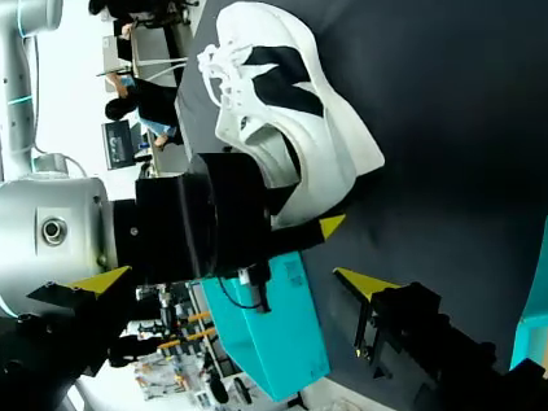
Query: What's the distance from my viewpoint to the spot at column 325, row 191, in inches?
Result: 9 inches
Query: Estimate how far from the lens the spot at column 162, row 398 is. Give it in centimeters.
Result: 266 centimeters
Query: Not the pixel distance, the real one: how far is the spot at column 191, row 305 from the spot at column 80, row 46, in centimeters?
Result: 377 centimeters
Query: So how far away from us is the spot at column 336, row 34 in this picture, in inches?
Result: 12 inches
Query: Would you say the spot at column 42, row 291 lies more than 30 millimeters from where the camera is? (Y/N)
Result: Y
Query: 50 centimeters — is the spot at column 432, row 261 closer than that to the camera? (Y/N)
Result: Y
